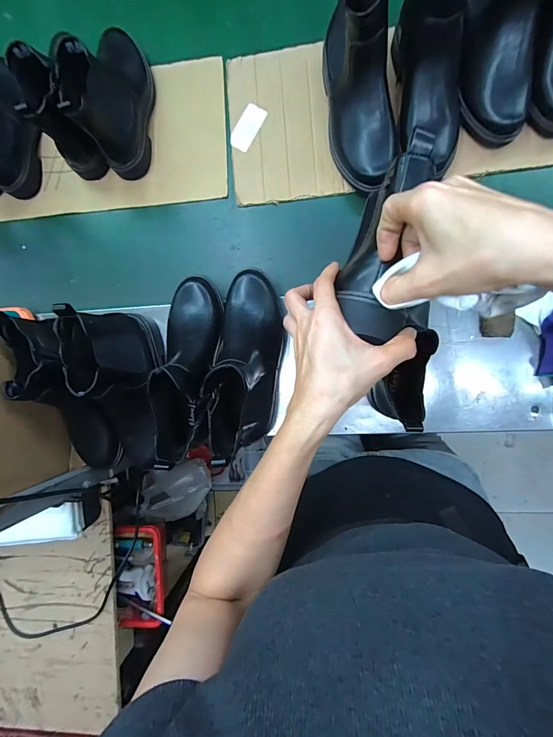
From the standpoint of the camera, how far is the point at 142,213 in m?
0.61

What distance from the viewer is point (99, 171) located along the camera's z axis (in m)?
0.61

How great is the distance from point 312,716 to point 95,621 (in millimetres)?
710

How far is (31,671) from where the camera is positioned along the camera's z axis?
69.4 cm

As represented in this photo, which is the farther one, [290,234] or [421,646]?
[290,234]

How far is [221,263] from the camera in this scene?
595mm

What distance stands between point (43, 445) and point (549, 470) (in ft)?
5.22

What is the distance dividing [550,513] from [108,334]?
63.58 inches

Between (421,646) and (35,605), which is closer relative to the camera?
(421,646)

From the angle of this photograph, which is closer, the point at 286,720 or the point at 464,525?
the point at 286,720

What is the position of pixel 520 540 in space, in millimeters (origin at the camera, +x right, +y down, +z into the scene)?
(932, 657, 1286)

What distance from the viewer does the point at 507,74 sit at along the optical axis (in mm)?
493

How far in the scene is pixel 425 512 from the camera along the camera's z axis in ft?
1.16

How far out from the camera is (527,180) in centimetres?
53.7

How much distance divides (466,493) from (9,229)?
36.60 inches

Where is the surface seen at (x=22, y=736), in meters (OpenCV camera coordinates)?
(-0.524, 0.760, 0.694)

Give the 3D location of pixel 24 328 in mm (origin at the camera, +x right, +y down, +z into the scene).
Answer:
(-339, -53, 452)

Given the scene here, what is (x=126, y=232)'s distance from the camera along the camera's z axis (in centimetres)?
61.0

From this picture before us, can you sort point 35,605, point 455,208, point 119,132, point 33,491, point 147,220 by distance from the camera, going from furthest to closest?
point 35,605 → point 147,220 → point 119,132 → point 33,491 → point 455,208

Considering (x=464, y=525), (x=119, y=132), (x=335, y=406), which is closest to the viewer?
(x=335, y=406)

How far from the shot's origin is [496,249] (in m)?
0.19

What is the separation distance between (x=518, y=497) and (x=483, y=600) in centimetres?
140.0

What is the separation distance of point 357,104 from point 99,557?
0.91 m
